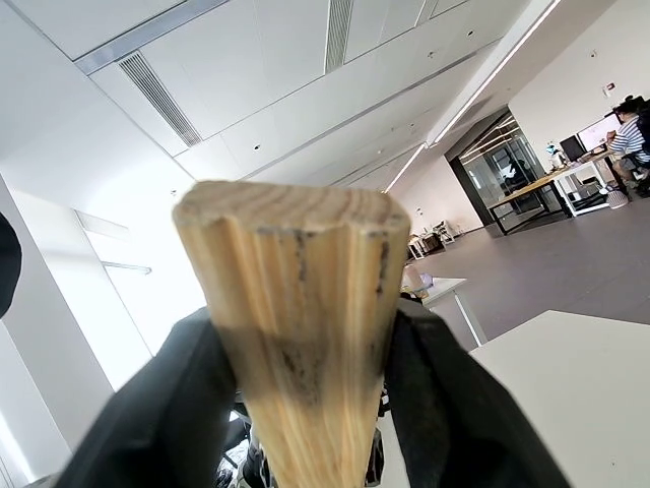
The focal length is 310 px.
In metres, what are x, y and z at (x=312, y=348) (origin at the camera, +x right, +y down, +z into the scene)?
(-0.002, 0.019, 0.076)

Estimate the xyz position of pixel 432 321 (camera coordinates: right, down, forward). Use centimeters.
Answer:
(2.7, 1.2, 7.3)

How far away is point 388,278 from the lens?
0.221 feet

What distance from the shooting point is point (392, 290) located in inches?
2.75

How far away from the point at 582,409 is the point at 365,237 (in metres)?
0.562

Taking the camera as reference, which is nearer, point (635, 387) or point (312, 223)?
point (312, 223)

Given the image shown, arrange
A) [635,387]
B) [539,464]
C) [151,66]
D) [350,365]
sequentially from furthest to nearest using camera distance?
[151,66], [635,387], [350,365], [539,464]

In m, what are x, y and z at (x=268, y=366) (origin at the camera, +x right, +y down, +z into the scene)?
(-0.013, 0.024, 0.079)

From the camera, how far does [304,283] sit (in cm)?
6.7

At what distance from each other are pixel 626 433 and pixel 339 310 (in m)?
0.507

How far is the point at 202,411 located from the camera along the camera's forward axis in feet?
0.216

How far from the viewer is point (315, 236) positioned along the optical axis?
6.2 centimetres

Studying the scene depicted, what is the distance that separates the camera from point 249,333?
0.243 ft

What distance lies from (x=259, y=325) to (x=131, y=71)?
2078mm

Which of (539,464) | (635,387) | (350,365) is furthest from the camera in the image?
(635,387)

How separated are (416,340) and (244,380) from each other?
0.149ft

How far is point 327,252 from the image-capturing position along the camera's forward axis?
2.51 inches

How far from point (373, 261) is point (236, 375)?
47 millimetres

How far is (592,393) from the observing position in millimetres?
451

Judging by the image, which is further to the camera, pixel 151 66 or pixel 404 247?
pixel 151 66

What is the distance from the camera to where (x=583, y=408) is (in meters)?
0.437

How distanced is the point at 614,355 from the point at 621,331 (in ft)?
0.241

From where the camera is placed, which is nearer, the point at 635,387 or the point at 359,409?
the point at 359,409
